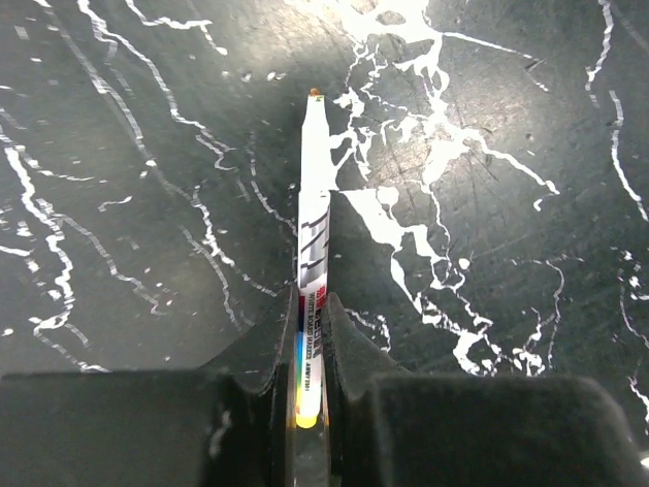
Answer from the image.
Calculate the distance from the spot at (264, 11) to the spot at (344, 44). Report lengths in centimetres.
2.8 cm

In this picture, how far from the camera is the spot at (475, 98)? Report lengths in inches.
5.5 in

